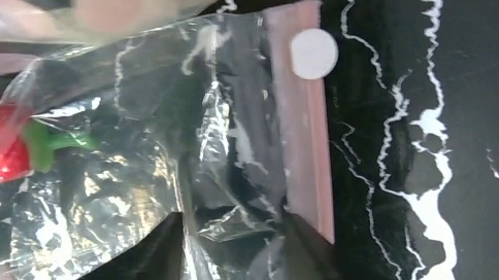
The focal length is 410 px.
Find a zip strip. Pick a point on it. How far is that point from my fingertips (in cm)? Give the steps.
Where the fingertips would meet: at (233, 222), depth ~ 14.9 cm
Zip strip: at (306, 145), depth ~ 13.7 cm
Forward = object depth - fingertip depth = 13.7 - 14.9 = -1.2 cm
Right of the fingertips ~ 2.5 cm
Down from the fingertips ~ -2.8 cm
Distance = sqrt(forward**2 + right**2 + down**2) = sqrt((-1.2)**2 + 2.5**2 + (-2.8)**2) = 3.9 cm
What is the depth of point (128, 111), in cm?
15.3
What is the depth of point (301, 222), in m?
0.133
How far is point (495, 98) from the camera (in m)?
0.131
